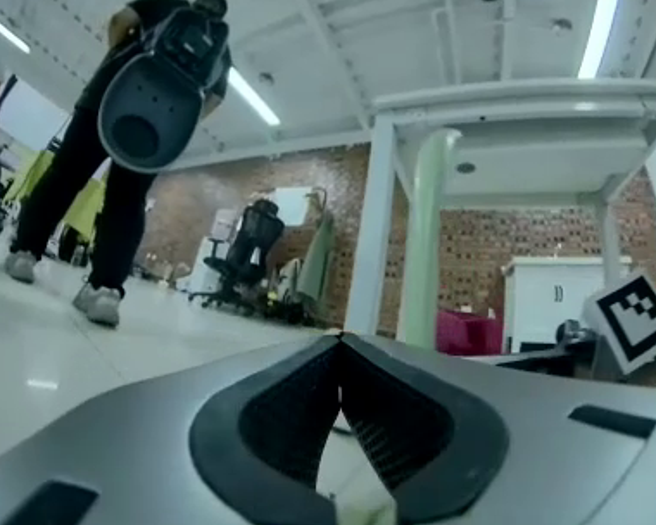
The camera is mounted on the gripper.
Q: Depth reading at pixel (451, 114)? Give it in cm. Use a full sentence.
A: From the viewpoint of this photo, pixel (451, 114) is 51 cm away.
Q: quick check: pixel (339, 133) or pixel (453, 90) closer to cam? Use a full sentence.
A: From the camera's viewpoint, the closer of pixel (339, 133) and pixel (453, 90) is pixel (453, 90).
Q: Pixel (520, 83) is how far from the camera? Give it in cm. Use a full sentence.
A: Looking through the camera, pixel (520, 83) is about 41 cm away.
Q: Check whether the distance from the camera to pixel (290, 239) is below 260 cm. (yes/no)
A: no
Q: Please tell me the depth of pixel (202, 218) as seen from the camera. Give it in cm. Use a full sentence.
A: Along the camera's viewing axis, pixel (202, 218) is 434 cm out.
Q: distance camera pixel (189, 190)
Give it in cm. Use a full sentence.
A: The picture puts pixel (189, 190) at a depth of 482 cm.
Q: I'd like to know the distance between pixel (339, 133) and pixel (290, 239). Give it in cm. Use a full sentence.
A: Going straight from pixel (339, 133) to pixel (290, 239) covers 174 cm.
